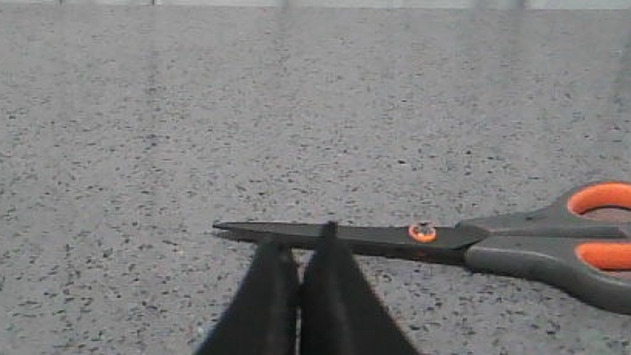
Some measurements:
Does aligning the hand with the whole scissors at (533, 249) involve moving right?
yes
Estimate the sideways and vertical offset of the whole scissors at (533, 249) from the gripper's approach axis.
right 8.7 centimeters, down 8.5 centimeters
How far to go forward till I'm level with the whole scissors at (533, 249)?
roughly 14.2 centimeters
